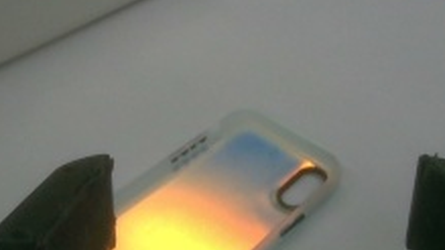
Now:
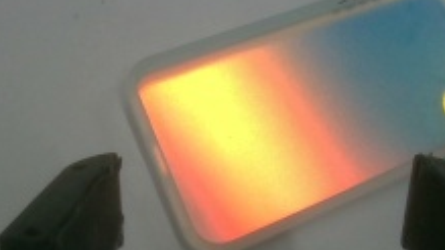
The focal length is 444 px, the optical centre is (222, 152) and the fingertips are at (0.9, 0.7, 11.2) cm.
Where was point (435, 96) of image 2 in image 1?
[264, 197]
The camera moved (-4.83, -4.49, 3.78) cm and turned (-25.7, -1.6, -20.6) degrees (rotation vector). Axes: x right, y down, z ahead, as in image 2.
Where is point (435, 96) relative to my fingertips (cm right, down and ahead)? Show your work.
Same point in image 1: (264, 197)
Lens distortion: small
Without the rotation = (264, 197) rotated by (25.7, 1.6, 20.6) degrees = (297, 11)
Parallax in x = 297 - 435 = -138 px
Pixels from centre = 297 - 222 = 75 px
Depth = (focal length * move right - pixels from centre * move ahead) / parallax = (444 * (-4.83) - 75 * 3.78) / (-138) = (-2144.52 - 283.5) / (-138) = -2428.02 / (-138) = 17.6 cm
Right of the camera = (x - centre x) * depth / focal length = (435 - 222) * 17.6 / 444 = 8.4 cm
Down from the camera = (y - centre y) * depth / focal length = (96 - 152) * 17.6 / 444 = -2.2 cm
Offset = (right, down, depth) - fingertips = (8.4, -2.2, 17.6) - (0.9, 0.7, 11.2) = (7.5, -2.9, 6.4) cm
Between the fingers? no
